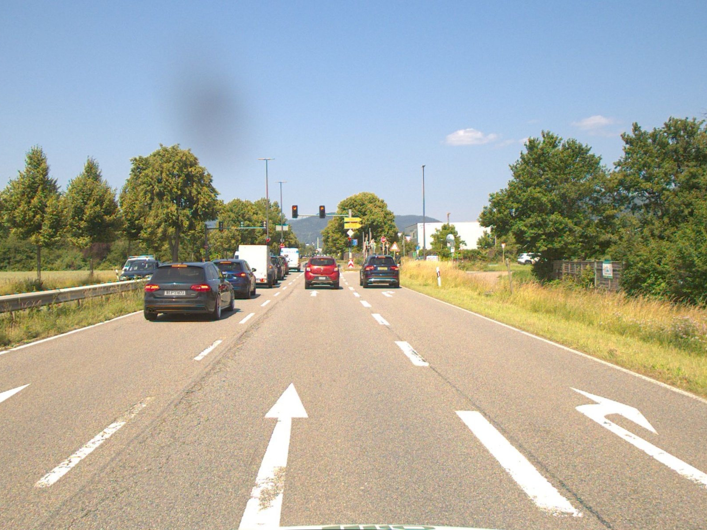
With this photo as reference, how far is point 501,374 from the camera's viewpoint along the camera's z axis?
9.59m

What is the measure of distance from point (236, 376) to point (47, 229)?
154 feet

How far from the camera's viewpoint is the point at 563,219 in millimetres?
43250

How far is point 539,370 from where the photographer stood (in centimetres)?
992

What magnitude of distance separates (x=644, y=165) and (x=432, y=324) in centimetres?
3254

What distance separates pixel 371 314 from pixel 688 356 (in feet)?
30.0

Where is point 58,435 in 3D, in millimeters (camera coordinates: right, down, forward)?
(-2596, 1428, 6243)

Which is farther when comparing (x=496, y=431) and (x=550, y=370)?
(x=550, y=370)

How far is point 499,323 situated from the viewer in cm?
1717

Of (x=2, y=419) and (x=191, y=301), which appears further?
(x=191, y=301)

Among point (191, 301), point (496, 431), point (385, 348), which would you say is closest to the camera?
point (496, 431)

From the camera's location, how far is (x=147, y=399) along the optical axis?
304 inches

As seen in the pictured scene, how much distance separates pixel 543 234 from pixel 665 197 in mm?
7538

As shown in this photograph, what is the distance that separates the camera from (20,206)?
169 feet

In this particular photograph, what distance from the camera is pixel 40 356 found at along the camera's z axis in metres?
11.2

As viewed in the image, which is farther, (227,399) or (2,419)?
(227,399)

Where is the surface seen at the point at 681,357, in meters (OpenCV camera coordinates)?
(5.04, 1.37, 11.06)

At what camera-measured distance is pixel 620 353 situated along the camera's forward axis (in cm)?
1108

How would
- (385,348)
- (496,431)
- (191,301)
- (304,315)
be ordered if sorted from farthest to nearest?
(304,315)
(191,301)
(385,348)
(496,431)

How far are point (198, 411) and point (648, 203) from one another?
43.3 meters

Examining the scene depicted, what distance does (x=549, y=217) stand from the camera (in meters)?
43.1

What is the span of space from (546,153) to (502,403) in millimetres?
38477

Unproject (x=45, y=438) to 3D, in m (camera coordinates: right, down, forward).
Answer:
(-2.66, 1.43, 6.12)
